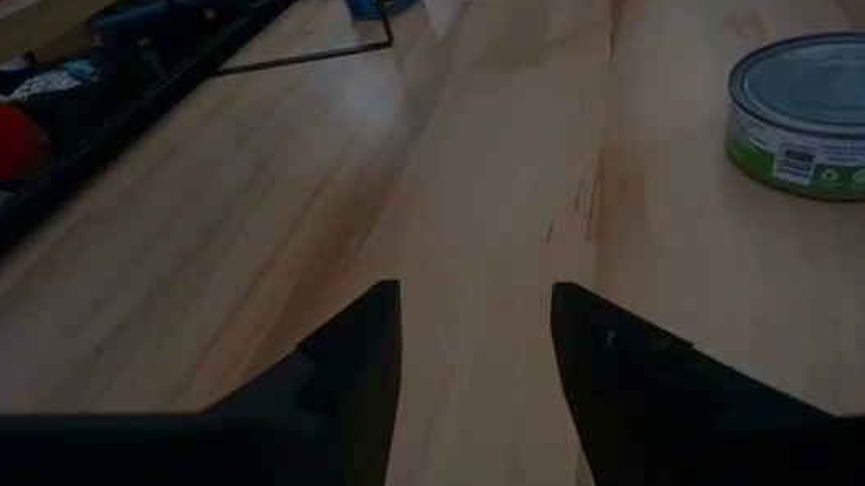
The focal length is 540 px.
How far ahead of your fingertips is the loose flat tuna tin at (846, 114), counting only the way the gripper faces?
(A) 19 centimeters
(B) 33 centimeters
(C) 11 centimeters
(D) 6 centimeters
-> C
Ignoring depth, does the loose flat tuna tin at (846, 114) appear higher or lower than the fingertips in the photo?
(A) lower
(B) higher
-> B
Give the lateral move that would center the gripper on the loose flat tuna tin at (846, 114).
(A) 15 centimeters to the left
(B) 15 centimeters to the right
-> B
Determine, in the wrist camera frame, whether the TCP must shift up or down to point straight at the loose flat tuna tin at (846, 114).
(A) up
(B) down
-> A
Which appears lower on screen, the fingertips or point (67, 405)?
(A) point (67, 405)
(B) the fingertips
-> A
